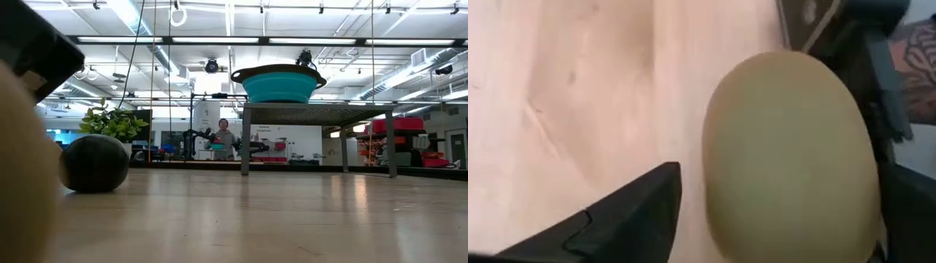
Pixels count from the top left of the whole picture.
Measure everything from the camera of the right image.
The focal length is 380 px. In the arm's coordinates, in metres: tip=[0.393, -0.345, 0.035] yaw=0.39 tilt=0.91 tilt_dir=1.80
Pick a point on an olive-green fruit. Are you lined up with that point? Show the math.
Olive-green fruit: at (793, 183)
Spot straight below the gripper: (782, 182)
Error right in the picture ≈ -0.001 m
Error up in the picture ≈ -0.005 m
Picture right, in the arm's axes = (cos(yaw), sin(yaw)) = (cos(0.39), sin(0.39)) = (0.925, 0.380)
Picture up, in the arm's axes = (-sin(yaw), cos(yaw)) = (-0.380, 0.925)
Move = error right × picture right + error up × picture up = -0.001 × (0.925, 0.380) + (-0.005) × (-0.380, 0.925) = (0.001, -0.005) m
Target = tip + move = (0.393, -0.345) + (0.001, -0.005) = (0.394, -0.350) m
Distance to move = √(0.001² + (-0.005)²) = 0.005 m
Lined up (within 0.02 m)? 0.005 < 0.02, so yes
